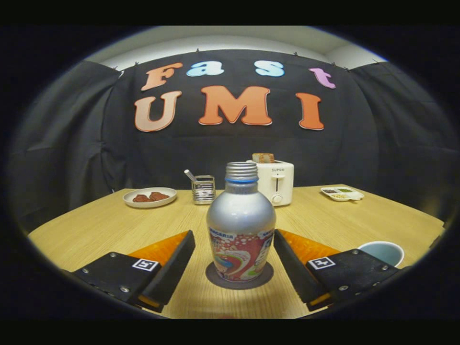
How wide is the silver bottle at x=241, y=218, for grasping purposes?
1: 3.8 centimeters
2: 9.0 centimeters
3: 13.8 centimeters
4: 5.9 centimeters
4: 5.9 centimeters
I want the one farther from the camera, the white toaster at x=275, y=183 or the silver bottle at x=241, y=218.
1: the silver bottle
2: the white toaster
2: the white toaster
